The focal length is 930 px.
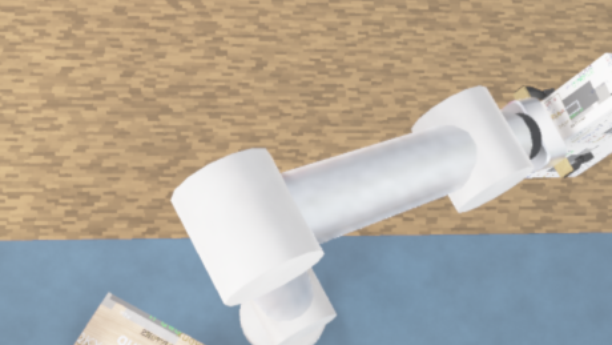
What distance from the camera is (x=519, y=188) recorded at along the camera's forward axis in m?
2.63

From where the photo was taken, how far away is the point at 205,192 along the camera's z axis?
2.840 ft

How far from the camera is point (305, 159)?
260.8 cm

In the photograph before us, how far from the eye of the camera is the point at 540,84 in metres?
2.74

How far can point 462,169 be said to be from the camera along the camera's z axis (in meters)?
1.04

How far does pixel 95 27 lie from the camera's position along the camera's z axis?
269.2cm

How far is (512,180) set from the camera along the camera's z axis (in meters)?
1.09

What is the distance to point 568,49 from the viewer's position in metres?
2.79

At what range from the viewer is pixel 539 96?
4.128ft
